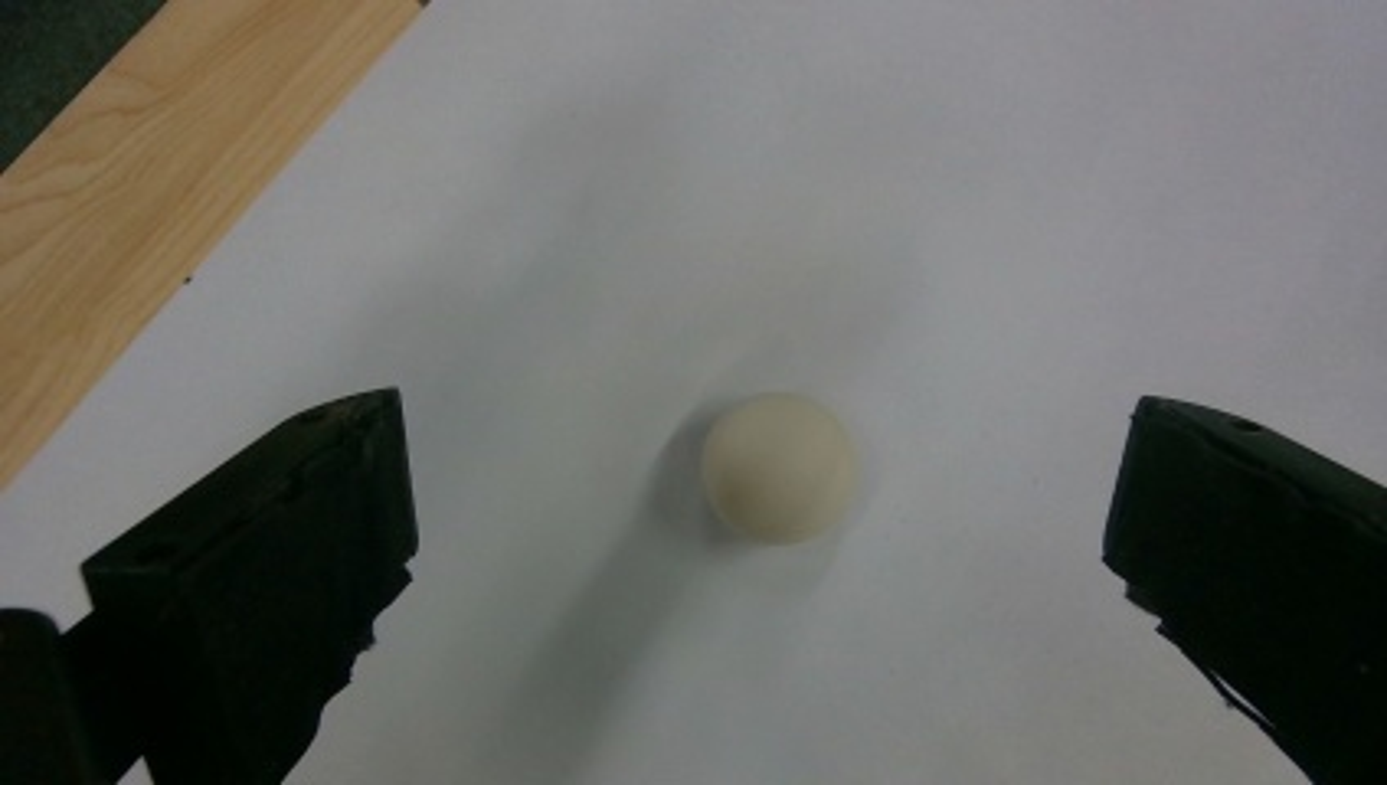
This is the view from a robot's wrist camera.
Prompt: At what distance from the camera does the ball appear?
Response: 17.1 cm

Prompt: How wide does the ball measure?
Response: 3.9 cm

